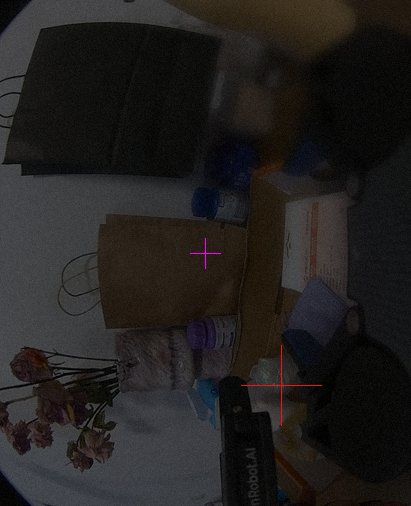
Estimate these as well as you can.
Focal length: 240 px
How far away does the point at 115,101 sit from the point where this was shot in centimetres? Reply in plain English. Around 25.5 cm.
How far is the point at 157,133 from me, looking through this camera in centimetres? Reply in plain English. Looks like 29.0 cm.
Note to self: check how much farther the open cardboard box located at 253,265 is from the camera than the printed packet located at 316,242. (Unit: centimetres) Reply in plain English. 10.1 cm.
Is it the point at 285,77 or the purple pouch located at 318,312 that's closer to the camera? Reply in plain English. The nearer one is the purple pouch located at 318,312.
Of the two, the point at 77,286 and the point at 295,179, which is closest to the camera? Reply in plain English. The point at 295,179 is closest.
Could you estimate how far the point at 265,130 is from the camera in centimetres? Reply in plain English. The point at 265,130 sits about 36.3 cm away.
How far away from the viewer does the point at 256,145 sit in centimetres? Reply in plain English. 41.2 cm.
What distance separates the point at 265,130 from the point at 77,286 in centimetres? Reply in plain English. 45.3 cm or so.
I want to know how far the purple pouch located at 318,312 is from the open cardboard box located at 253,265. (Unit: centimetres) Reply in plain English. My estimate is 12.2 cm.
